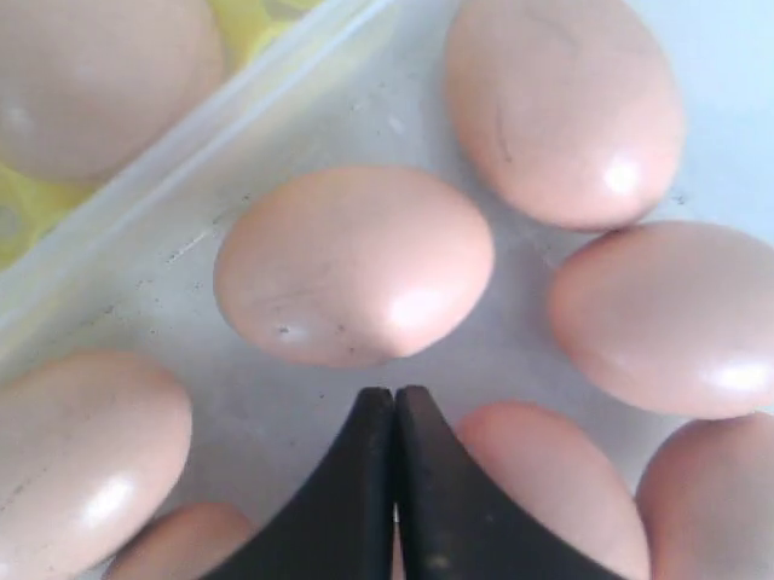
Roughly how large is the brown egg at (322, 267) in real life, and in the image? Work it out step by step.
True size ≈ 5.4 cm
Opposite edges: (217, 267), (492, 267)
Apparent size = 492 − 217 = 275 px
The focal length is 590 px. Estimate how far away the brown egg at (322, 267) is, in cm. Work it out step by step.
Distance = focal length × true size ÷ apparent size = 590 × 5.4 ÷ 275 = 11.6 cm
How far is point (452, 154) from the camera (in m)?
0.153
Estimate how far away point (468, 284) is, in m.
0.115
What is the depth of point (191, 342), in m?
0.152
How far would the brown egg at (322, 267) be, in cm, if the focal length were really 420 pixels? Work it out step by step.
Distance = focal length × true size ÷ apparent size = 420 × 5.4 ÷ 275 = 8.2 cm
